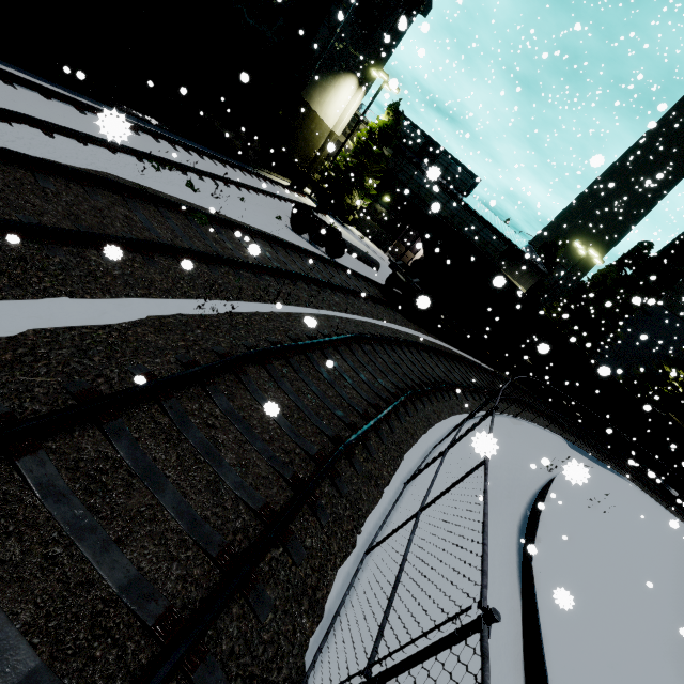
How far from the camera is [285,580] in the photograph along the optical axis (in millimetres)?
3412

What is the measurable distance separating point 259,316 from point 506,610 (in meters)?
6.75

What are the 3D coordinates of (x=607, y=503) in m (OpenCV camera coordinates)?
(10.81, 6.59, 13.92)

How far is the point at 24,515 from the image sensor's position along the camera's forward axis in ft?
8.29

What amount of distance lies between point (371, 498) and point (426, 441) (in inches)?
124

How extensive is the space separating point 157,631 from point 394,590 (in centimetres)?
183

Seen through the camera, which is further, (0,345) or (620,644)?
(620,644)

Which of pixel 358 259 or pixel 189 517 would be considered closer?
pixel 189 517

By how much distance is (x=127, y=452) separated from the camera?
131 inches

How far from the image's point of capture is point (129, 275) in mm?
5500

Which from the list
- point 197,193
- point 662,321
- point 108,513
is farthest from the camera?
point 662,321

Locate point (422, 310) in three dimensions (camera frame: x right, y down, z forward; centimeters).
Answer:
(394, -154, 1669)

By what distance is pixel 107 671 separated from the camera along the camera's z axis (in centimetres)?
221

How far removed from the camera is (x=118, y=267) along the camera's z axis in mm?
5414

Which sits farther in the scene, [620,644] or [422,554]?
[620,644]

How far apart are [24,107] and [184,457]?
29.2 ft

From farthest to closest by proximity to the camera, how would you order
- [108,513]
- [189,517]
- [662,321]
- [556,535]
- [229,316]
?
[662,321]
[556,535]
[229,316]
[189,517]
[108,513]

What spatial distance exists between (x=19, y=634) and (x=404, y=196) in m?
33.6

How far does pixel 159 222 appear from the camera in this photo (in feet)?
24.5

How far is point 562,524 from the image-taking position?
29.8 feet

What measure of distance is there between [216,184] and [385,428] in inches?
436

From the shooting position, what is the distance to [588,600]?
687cm

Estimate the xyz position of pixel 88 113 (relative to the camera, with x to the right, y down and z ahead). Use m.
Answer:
(-7.15, -6.43, 9.63)
